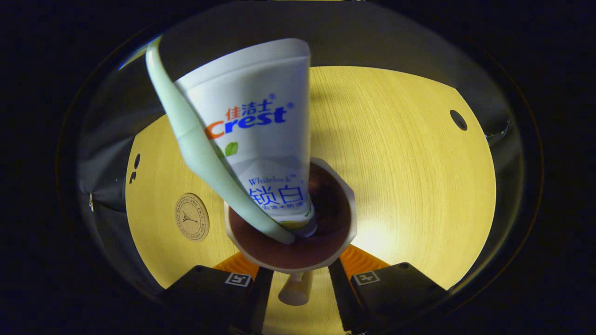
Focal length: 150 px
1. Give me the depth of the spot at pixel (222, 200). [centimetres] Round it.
About 19 centimetres from the camera.
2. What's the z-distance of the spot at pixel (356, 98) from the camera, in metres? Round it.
Estimated at 0.20 metres.
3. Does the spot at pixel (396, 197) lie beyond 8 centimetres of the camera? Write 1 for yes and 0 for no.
1
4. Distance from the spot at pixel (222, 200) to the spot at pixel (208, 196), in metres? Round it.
Roughly 0.03 metres in a straight line.
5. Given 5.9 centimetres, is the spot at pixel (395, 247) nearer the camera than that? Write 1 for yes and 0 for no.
0
